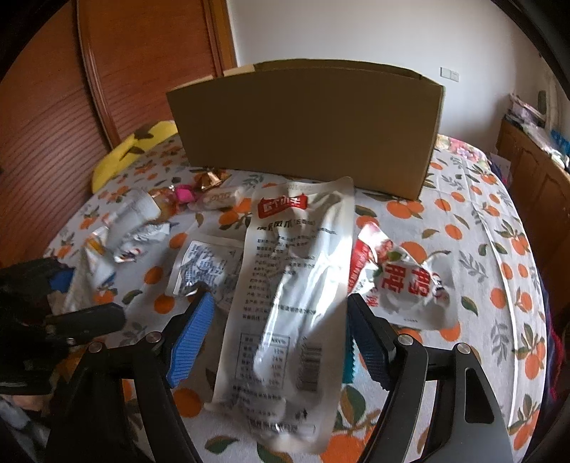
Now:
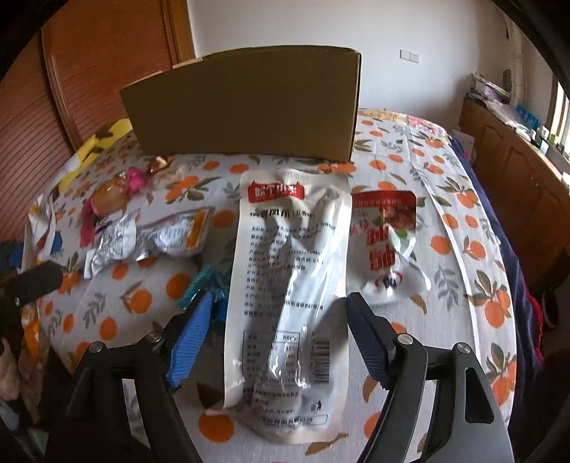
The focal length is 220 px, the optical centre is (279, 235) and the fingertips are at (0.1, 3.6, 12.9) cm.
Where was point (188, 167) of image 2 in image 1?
[244, 189]
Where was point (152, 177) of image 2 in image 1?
[203, 194]
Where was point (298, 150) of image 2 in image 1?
[362, 182]
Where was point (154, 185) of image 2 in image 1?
[205, 204]
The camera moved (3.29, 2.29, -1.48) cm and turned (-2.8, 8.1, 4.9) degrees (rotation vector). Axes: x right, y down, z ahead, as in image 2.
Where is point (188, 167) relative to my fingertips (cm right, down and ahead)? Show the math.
Match in image 1: (244, 189)
Lens distortion: too large to triangulate
Depth: about 24.2 cm
Right of the camera: about -11.1 cm
Down from the camera: about -8.3 cm
From the fingertips = (right, down, depth) - fingertips = (-11.1, -8.3, 24.2) - (0.1, 3.6, 12.9) = (-11.2, -11.9, 11.3) cm
Would the fingertips close on that exact spot? no
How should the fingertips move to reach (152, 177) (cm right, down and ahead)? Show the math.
Match in image 1: (203, 194)
Lens distortion: too large to triangulate
Depth: about 21.2 cm
Right of the camera: about -14.3 cm
Down from the camera: about -6.6 cm
From the fingertips = (right, down, depth) - fingertips = (-14.3, -6.6, 21.2) - (0.1, 3.6, 12.9) = (-14.4, -10.2, 8.3) cm
Would the fingertips close on that exact spot? no
